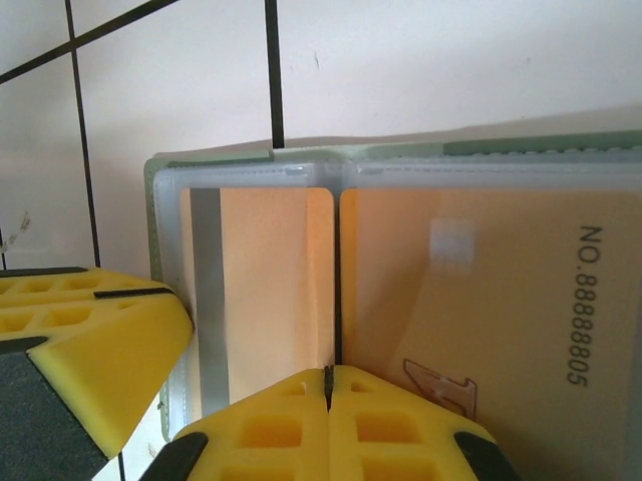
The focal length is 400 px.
After turning this image 90 degrees to the right, is the printed number @ (x=583, y=280) in the top or bottom half?
A) top
B) bottom
=> B) bottom
To centre the printed number @ (x=583, y=280) in a zoomed-in view, which direction should the view window pan, right or left?
A) right
B) left
=> A) right
